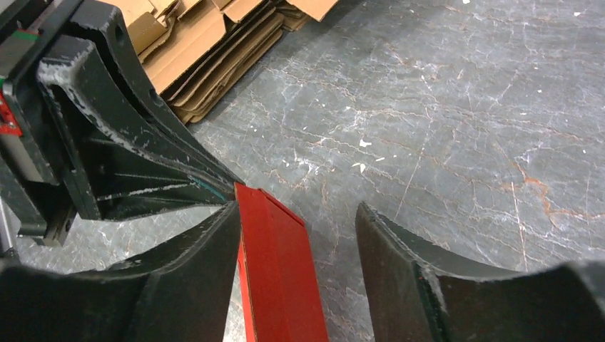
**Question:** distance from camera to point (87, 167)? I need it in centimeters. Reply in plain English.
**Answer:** Estimated at 13.2 centimetres.

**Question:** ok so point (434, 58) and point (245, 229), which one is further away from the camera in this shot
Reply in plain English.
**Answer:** point (434, 58)

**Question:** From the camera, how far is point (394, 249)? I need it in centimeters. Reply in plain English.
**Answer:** 8.8 centimetres from the camera.

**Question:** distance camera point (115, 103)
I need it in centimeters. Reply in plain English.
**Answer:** About 11.9 centimetres.

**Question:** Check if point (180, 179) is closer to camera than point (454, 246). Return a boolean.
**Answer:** True

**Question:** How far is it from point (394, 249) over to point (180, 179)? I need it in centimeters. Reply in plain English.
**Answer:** ~12.4 centimetres

